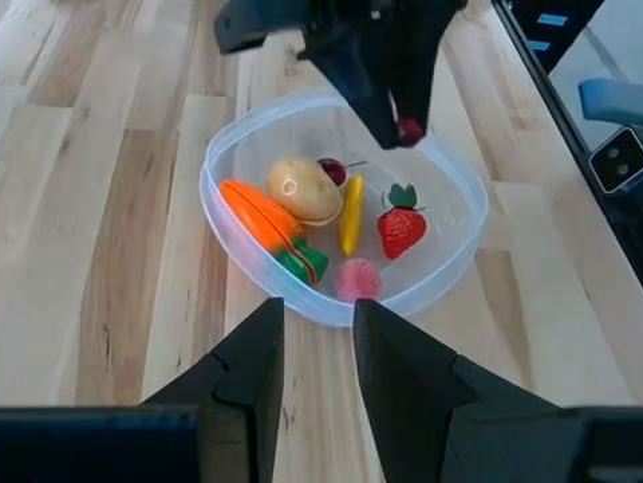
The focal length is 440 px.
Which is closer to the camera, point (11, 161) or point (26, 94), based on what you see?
point (11, 161)

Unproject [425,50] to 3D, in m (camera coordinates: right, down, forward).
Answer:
(0.055, -0.102, 0.237)

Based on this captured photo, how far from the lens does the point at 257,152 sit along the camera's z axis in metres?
0.350

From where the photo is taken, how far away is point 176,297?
10.66 inches

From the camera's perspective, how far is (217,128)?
360 mm

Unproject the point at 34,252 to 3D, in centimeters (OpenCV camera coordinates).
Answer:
(-18.6, 0.7, 26.5)

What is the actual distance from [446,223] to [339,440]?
0.188m

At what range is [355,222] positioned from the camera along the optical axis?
1.041 feet

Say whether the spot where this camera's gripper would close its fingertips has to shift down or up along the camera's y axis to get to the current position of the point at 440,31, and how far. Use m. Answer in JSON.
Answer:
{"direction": "up", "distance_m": 0.132}

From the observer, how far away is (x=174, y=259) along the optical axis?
28.5cm

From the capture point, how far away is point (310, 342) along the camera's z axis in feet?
0.894

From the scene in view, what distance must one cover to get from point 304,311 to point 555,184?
0.275m

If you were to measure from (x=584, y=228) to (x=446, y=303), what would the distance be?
161 millimetres

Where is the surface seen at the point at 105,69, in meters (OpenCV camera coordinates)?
(-0.195, -0.155, 0.375)

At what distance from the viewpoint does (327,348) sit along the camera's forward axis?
0.895ft

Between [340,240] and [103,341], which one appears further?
[340,240]

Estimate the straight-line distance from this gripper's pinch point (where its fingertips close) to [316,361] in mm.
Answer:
166

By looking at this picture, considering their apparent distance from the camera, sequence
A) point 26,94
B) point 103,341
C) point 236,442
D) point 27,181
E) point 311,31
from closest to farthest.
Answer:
point 236,442
point 311,31
point 103,341
point 27,181
point 26,94

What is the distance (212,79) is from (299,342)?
260 millimetres

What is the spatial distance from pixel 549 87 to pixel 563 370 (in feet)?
1.103

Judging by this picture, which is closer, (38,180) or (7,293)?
(7,293)

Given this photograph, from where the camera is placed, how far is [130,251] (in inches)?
11.05

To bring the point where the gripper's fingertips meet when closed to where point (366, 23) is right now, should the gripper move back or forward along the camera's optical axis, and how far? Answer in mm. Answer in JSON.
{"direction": "forward", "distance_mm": 105}

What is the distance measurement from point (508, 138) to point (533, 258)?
138mm

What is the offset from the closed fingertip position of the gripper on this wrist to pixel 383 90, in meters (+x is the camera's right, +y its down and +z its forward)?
(0.030, -0.098, 0.119)

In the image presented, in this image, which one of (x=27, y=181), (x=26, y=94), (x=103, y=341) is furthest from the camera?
(x=26, y=94)

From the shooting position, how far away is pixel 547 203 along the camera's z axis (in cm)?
38.9
